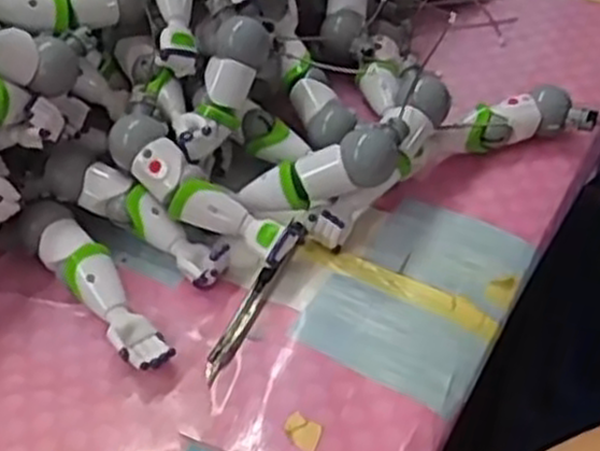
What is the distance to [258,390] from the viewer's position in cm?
46.4

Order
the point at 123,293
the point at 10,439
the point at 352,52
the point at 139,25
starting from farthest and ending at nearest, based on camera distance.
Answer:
the point at 352,52
the point at 139,25
the point at 123,293
the point at 10,439

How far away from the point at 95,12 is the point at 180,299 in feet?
0.641

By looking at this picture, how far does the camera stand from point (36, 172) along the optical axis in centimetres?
53.0

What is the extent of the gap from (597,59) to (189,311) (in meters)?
0.393

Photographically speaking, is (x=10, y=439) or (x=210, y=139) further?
(x=210, y=139)

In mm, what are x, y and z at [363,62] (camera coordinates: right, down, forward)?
(48, -122, 620)

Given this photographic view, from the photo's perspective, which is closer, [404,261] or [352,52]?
[404,261]

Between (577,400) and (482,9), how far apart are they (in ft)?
2.204

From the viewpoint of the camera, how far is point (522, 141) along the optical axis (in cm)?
59.0

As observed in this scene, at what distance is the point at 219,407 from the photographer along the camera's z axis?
45.2cm

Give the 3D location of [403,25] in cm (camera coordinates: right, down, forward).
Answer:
(8.5, -16.3, 67.4)

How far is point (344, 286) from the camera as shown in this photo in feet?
1.677

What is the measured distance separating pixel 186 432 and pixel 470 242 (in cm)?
21.8

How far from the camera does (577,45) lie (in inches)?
26.94

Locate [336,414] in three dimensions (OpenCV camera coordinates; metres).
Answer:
(0.019, 0.102, 0.445)

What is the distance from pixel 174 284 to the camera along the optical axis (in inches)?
20.69

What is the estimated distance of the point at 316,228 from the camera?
52.2 centimetres

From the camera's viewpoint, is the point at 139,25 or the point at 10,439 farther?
the point at 139,25

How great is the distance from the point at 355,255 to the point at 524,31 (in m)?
0.295

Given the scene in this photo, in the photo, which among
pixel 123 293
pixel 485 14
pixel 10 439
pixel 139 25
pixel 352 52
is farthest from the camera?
pixel 485 14

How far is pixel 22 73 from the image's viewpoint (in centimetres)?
49.4

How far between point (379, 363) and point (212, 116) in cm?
19.3
